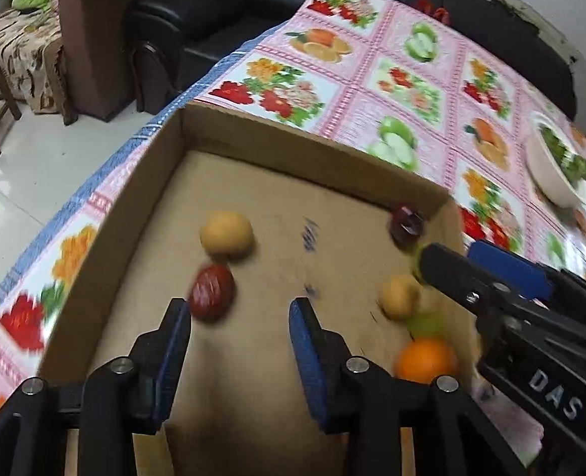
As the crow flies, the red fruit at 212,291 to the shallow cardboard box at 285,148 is ten centimetres.
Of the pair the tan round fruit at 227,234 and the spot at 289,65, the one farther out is the spot at 289,65.
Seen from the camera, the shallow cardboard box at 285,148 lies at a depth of twenty centimetres.
